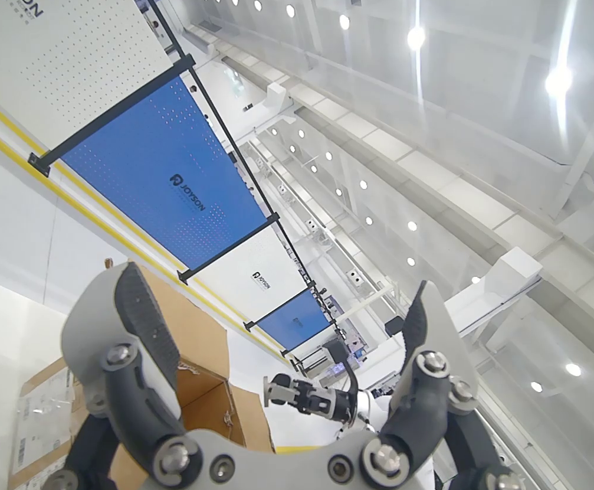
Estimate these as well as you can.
[request] Could you check if point (227,228) is closer to the camera than 5 m?
[reply] Yes.
[request] Between point (489,15) and point (456,50), which is at greater depth?
[reply] Point (456,50).
[request] how far apart point (527,262) and point (252,303)
[reply] 3.89 m.
[request] How much is the distance from point (456,50) to point (505,62)?
[reply] 0.73 m.
[request] Give me the depth of point (527,262).
[reply] 4.02 m.
[request] depth from camera for point (252,303)
[reply] 3.61 m.
[request] ok so point (39,58) and point (505,62), which one is further away from the camera in this shot
[reply] Point (505,62).
